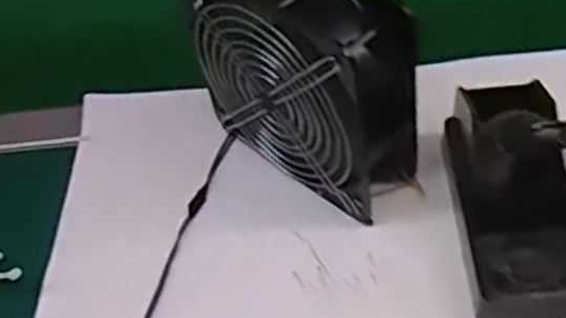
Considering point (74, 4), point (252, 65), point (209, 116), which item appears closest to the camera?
point (252, 65)

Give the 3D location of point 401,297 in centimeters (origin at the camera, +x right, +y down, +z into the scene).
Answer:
(7.0, 8.2, 45.5)

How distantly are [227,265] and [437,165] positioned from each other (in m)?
0.150

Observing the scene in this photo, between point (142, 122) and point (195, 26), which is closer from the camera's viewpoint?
point (195, 26)

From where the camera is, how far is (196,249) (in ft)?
1.629

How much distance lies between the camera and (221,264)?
1.585 ft

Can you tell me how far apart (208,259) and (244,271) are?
28 millimetres

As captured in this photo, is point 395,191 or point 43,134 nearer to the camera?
point 395,191

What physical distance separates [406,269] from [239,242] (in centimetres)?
10.6

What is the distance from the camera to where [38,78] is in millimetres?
1144

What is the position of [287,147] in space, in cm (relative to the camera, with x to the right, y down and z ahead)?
(0.3, -0.7, 49.1)

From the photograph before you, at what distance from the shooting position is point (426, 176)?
0.500 meters

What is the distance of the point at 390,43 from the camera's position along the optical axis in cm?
41.6

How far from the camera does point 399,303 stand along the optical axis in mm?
453

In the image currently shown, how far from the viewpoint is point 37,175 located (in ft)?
1.849

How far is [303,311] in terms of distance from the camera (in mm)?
456

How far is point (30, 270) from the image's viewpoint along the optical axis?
0.496 m

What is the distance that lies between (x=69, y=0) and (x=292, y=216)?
2.220ft

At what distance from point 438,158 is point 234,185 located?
0.454ft

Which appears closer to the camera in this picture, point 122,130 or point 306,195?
point 306,195

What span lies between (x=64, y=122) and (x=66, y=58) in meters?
0.579

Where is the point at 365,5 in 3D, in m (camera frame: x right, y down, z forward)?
(0.047, -0.088, 0.433)

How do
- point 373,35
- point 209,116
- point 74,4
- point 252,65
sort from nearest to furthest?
1. point 373,35
2. point 252,65
3. point 209,116
4. point 74,4
